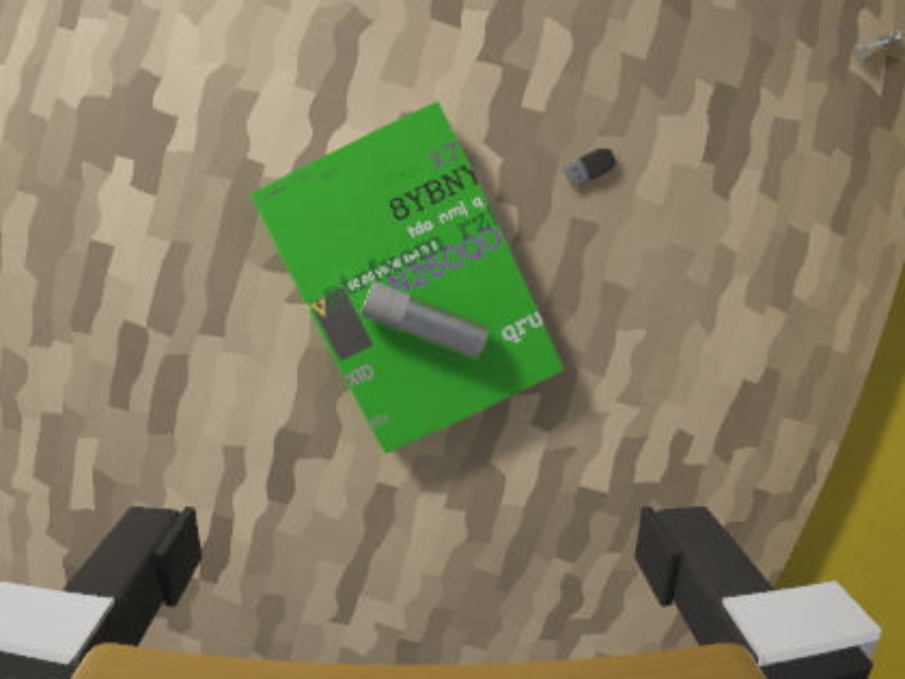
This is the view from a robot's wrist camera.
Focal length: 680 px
Is it the plug or the battery that's closer to the gripper fingers?
battery
I need the approach-axis distance from the fingertips to the book. (Unit: centimeters)
26.1
Work out how far left or right the surface at (526, 535) is from the claw. (Unit: centimeters)
right by 7.4
Lining up with the book — what's the left/right and up/down move for the gripper, in centimeters?
right by 0.1 / up by 3.4
What's the distance to the surface at (477, 70) from the camera position, in centimeters?
38.7
